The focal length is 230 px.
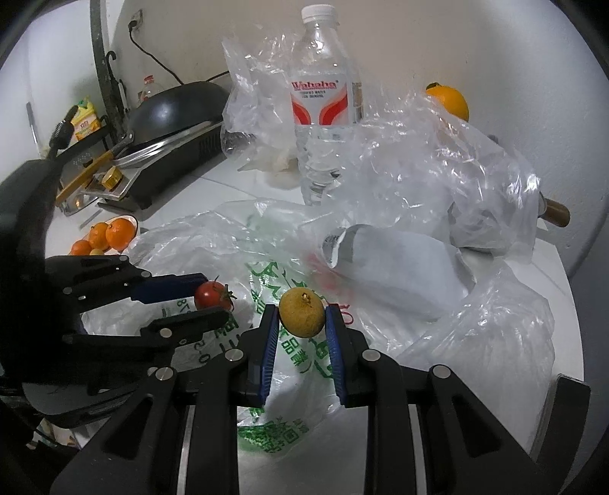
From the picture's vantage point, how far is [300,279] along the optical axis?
173mm

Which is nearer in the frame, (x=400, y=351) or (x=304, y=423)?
(x=304, y=423)

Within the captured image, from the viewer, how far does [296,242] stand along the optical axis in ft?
0.471

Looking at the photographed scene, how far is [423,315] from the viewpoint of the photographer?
0.441 ft

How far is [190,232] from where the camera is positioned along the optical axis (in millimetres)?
184

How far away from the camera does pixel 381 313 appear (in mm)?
145

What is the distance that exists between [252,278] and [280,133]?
18.5 cm

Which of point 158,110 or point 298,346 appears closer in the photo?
point 298,346

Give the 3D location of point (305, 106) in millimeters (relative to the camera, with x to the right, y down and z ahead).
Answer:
(3, -120, 173)

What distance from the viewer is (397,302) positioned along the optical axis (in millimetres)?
137

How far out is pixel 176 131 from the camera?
14.85 inches

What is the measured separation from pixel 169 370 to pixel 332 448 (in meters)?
0.098

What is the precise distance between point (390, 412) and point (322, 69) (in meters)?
0.214

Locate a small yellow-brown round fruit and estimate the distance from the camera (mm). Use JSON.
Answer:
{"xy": [302, 312], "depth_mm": 110}

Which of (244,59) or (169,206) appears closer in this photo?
(244,59)

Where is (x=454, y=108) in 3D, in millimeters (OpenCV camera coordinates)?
(244, -223, 264)

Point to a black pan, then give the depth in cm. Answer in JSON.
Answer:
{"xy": [175, 110], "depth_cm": 36.9}

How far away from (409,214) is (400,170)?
0.027 meters

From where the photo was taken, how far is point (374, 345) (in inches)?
5.55
